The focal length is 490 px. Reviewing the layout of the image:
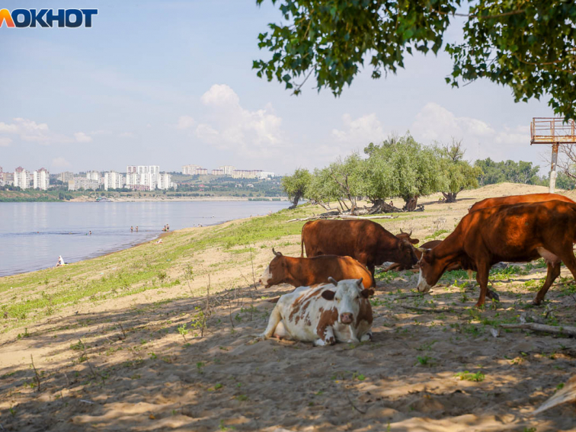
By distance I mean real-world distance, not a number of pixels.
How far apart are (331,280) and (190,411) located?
3.01m

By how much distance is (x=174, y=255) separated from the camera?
30.7 m

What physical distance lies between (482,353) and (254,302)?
5.91 metres

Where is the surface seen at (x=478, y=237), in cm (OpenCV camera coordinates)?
(340, 38, 865)

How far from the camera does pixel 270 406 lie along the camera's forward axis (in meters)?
5.13

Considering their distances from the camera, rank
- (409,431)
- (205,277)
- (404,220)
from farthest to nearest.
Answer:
(404,220)
(205,277)
(409,431)

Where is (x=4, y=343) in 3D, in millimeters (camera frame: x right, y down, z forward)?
(-6974, 3129, 12065)

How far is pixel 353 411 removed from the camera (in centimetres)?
473

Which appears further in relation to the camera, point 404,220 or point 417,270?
point 404,220

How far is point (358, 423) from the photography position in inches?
176

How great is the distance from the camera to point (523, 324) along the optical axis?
22.5 ft

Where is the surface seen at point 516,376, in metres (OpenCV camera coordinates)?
(2.50, 1.75, 5.31)

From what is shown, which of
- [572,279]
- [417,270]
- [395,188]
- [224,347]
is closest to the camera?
[224,347]

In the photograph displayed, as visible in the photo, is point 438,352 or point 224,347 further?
point 224,347

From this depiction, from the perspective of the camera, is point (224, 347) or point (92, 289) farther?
point (92, 289)

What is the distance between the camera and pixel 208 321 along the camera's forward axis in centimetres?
961

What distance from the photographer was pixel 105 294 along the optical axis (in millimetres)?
18573

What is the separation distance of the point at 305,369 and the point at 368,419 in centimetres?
169

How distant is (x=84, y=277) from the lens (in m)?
27.8

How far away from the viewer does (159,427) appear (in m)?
4.91

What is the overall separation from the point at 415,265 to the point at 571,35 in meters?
6.31

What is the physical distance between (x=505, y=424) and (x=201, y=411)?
3.02 m

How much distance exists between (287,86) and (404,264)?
23.4 feet
